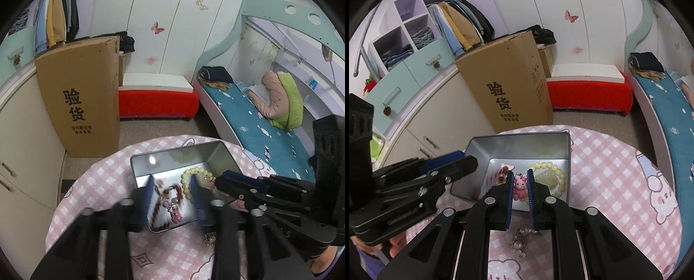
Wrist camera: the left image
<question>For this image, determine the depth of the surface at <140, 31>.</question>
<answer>0.872 m</answer>
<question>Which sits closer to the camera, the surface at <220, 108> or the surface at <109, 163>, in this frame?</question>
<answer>the surface at <109, 163></answer>
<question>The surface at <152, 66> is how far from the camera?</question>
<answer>1.202 m</answer>
